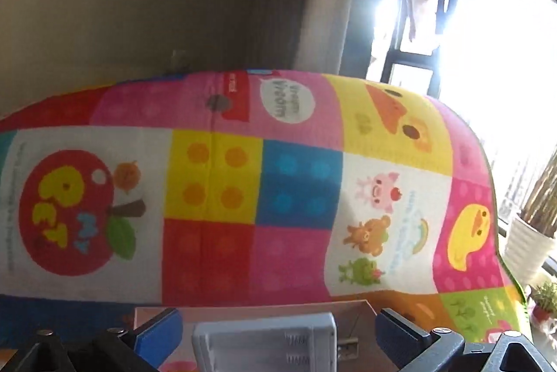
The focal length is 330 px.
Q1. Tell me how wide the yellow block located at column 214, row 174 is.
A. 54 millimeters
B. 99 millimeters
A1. B

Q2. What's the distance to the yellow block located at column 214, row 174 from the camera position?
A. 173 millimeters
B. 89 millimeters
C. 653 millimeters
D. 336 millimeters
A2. D

